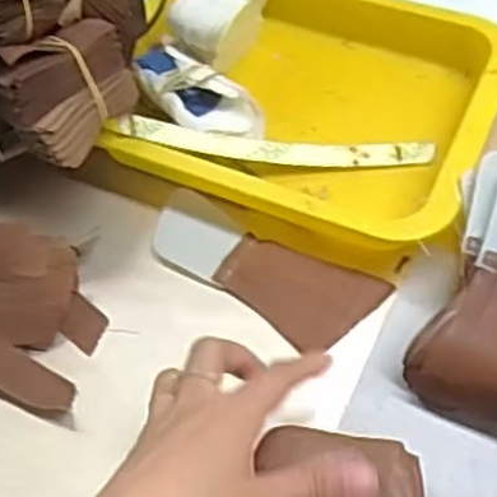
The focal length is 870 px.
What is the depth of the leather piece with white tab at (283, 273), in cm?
52.1
